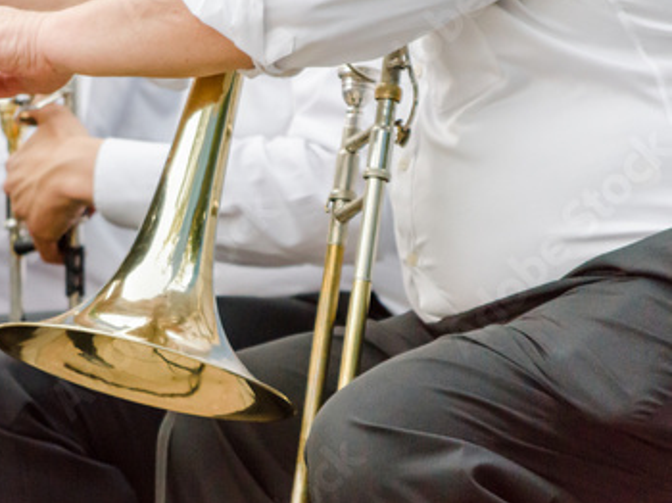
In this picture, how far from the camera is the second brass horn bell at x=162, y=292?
4.2 ft
